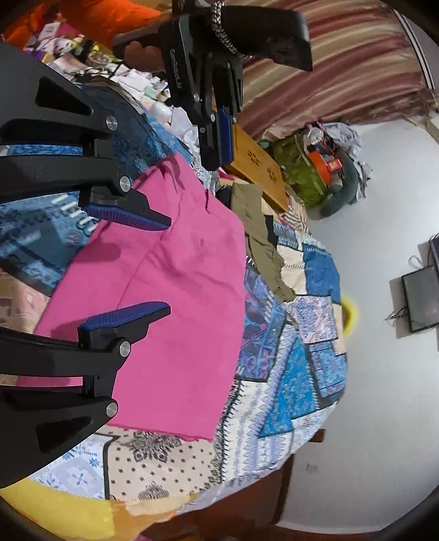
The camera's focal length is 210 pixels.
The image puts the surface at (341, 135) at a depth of 56.2in.
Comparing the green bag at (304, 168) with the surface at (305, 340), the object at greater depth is the green bag at (304, 168).
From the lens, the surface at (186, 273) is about 8.7in away.
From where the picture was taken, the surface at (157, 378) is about 7.0in away.
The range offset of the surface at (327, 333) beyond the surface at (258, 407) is 12.6in.
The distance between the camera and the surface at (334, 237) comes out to 60.0in.
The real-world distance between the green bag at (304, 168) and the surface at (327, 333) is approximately 49.7in.
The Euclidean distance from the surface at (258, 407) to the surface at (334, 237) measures 62.3in.
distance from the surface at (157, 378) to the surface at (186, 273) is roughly 4.5in
